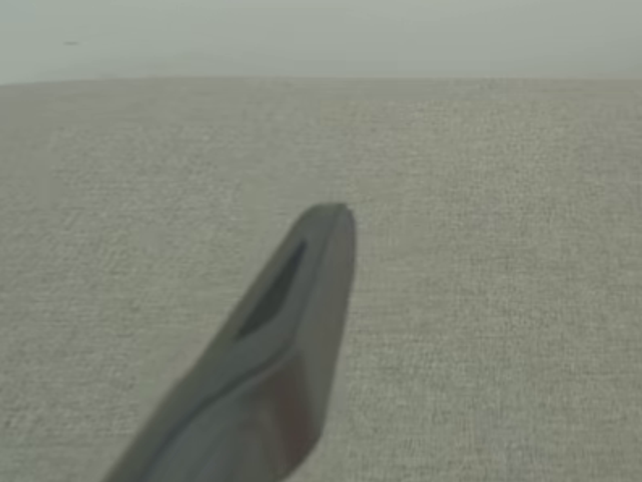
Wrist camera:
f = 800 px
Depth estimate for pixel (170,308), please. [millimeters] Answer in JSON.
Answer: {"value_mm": 320}
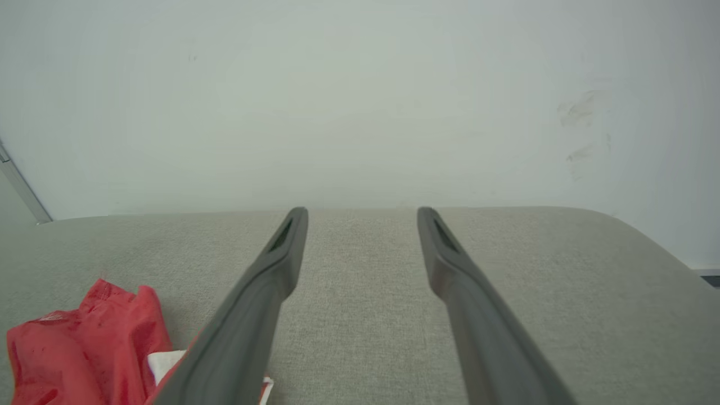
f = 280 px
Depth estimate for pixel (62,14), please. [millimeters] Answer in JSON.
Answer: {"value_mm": 510}
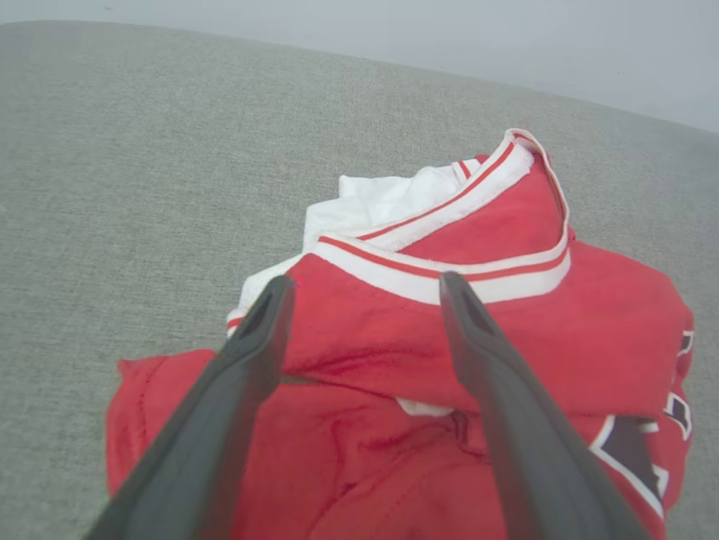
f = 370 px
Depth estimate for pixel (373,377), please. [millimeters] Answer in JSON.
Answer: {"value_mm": 143}
